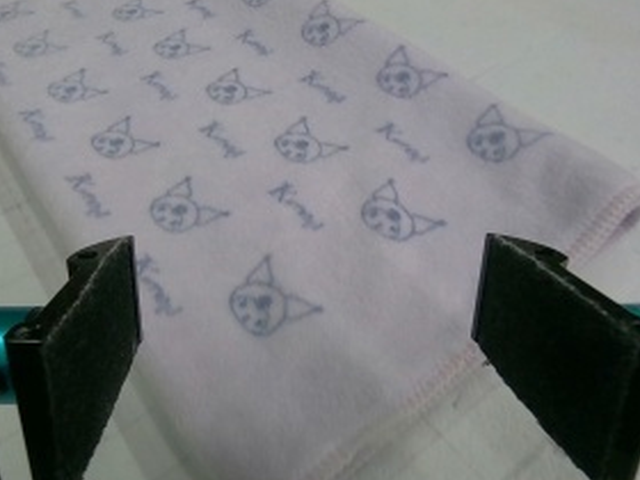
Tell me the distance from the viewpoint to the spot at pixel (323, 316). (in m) ~0.169 metres
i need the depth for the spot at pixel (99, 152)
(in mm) ~211 millimetres
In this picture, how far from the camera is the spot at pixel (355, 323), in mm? ~168 millimetres
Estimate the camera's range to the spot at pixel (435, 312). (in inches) ~6.8 inches
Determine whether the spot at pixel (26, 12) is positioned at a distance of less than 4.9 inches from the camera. no
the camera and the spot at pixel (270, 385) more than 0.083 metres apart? yes
